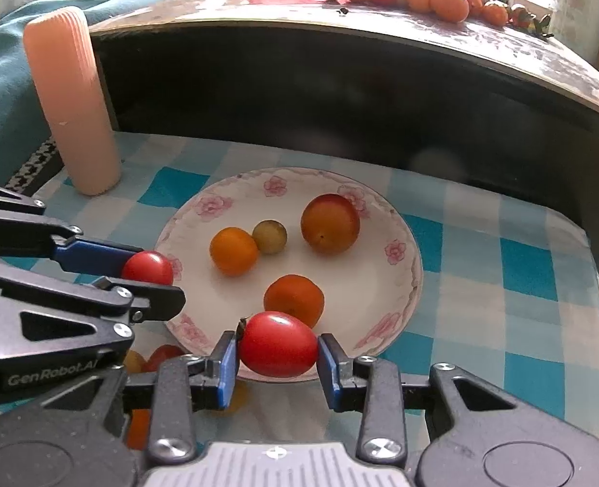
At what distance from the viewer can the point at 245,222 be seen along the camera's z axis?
0.933 ft

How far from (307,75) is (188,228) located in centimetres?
16.4

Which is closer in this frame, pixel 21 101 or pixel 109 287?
pixel 109 287

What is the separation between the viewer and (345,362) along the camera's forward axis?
106 mm

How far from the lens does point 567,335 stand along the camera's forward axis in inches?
8.61

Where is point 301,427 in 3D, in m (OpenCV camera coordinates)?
(0.003, 0.106, 0.190)

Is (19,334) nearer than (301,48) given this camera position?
Yes

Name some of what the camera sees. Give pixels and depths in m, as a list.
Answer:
- oval red tomato (277, 345): 0.131 m

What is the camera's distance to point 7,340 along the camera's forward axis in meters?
0.064

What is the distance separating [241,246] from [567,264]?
28.7cm

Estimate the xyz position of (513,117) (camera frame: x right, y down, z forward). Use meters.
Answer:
(0.181, -0.107, 0.252)

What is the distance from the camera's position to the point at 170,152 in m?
0.369

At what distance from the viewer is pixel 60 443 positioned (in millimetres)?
44

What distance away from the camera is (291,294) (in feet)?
0.676

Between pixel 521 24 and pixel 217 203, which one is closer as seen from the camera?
pixel 217 203

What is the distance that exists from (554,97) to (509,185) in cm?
10.5

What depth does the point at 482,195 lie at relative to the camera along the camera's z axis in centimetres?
31.0

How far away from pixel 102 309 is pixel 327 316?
0.499ft
